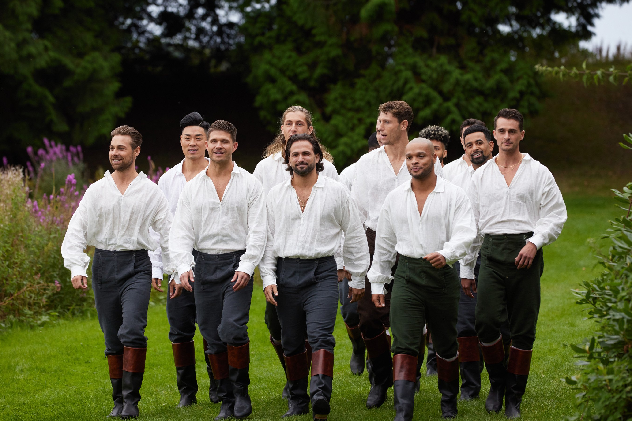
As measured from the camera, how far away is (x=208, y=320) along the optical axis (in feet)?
37.4

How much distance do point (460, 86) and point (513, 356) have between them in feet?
81.3

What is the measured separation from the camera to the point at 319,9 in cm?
3638

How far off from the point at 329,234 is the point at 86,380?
4381 mm

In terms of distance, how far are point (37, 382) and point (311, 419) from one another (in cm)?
426

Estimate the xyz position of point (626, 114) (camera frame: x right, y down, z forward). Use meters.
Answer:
(11.19, -3.44, 51.16)

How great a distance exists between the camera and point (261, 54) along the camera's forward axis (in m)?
39.3

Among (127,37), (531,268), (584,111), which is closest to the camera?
(531,268)

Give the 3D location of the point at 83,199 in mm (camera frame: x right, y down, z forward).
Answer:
(-1940, -88, 11834)

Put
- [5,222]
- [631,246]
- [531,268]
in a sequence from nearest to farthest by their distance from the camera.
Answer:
1. [631,246]
2. [531,268]
3. [5,222]

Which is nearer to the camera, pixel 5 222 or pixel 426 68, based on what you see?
pixel 5 222

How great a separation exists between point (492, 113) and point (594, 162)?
10.7 meters

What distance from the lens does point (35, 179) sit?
29657mm

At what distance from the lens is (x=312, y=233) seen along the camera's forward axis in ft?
36.0

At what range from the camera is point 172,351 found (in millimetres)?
15782

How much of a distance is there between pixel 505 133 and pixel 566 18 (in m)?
28.6

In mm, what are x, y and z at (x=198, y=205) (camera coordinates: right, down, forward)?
(-947, -40, 11417)

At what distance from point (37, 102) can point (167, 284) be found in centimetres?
1230

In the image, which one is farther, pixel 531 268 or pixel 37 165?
pixel 37 165

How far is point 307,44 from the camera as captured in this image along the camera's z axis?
3791cm

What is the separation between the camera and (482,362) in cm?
1273

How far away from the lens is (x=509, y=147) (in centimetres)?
1135

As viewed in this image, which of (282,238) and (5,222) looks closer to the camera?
(282,238)
